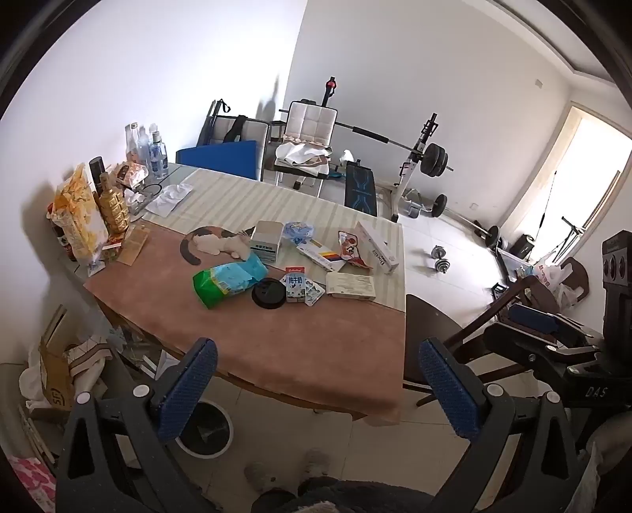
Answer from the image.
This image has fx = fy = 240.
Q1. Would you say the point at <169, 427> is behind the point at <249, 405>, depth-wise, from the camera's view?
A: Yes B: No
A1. B: No

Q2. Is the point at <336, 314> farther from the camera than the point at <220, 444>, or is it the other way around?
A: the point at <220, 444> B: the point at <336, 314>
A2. A: the point at <220, 444>

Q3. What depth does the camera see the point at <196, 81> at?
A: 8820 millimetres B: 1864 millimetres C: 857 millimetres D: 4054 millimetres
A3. C: 857 millimetres

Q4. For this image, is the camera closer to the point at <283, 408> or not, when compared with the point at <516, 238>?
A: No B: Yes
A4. B: Yes

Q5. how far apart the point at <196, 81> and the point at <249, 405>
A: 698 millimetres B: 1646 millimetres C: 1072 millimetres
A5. B: 1646 millimetres

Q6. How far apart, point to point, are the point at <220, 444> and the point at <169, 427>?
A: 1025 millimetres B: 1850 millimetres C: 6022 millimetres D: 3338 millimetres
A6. A: 1025 millimetres

